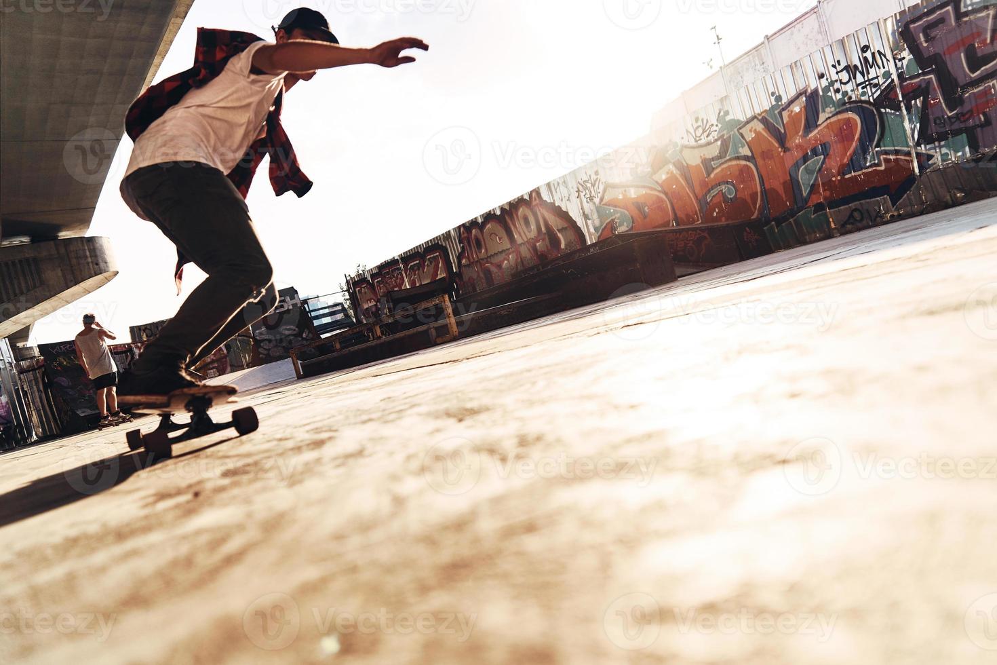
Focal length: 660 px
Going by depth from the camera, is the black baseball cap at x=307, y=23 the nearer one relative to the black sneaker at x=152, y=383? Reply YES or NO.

NO

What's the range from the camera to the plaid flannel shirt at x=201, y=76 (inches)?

94.8 in

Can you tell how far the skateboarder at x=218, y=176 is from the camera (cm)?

229.8 cm

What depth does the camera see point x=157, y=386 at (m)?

2.107 m

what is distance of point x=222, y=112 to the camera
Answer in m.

2.444 m

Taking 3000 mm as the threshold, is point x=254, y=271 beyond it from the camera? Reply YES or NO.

NO

